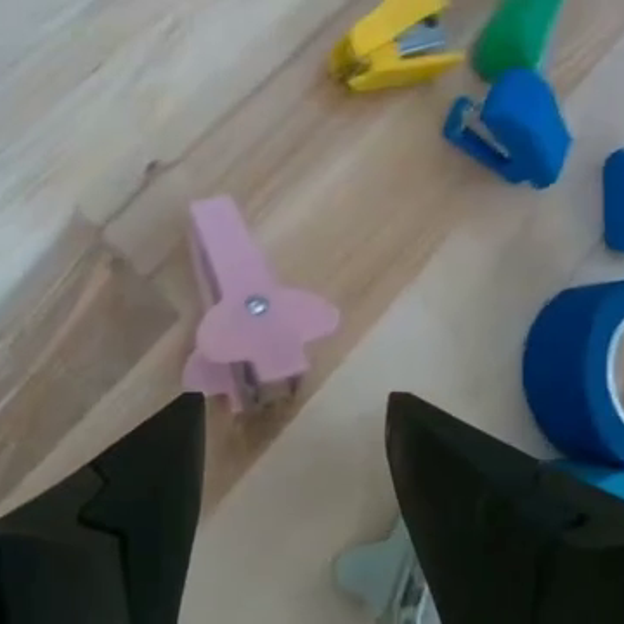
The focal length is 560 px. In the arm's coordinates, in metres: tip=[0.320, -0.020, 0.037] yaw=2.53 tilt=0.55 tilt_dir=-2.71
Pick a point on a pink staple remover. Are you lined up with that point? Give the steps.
Pink staple remover: pixel (248, 330)
Where the gripper would land: (229, 406)
Error right in the image ~ -0.004 m
Error up in the image ~ 0.018 m
Image right, in the arm's axes = (cos(yaw), sin(yaw)) = (cos(2.53), sin(2.53)) = (-0.819, 0.574)
Image up, in the arm's axes = (-sin(yaw), cos(yaw)) = (-0.574, -0.819)
Move = error right * image right + error up * image up = -0.004 * (-0.819, 0.574) + 0.018 * (-0.574, -0.819) = (-0.007, -0.017) m
Target = tip + move = (0.320, -0.020) + (-0.007, -0.017) = (0.313, -0.037) m
Distance to move = sqrt((-0.007)**2 + (-0.017)**2) = 0.018 m
Lined up (within 0.02 m)? 0.018 < 0.02, so yes
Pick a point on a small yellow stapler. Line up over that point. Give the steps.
Small yellow stapler: pixel (396, 42)
Where the gripper would land: (229, 406)
Error right in the image ~ 0.046 m
Error up in the image ~ 0.108 m
Image right, in the arm's axes = (cos(yaw), sin(yaw)) = (cos(2.53), sin(2.53)) = (-0.819, 0.574)
Image up, in the arm's axes = (-sin(yaw), cos(yaw)) = (-0.574, -0.819)
Move = error right * image right + error up * image up = 0.046 * (-0.819, 0.574) + 0.108 * (-0.574, -0.819) = (-0.100, -0.062) m
Target = tip + move = (0.320, -0.020) + (-0.100, -0.062) = (0.220, -0.082) m
Distance to move = sqrt((-0.100)**2 + (-0.062)**2) = 0.118 m
Lined up already (within 0.02 m)? 0.118 >= 0.02, so no
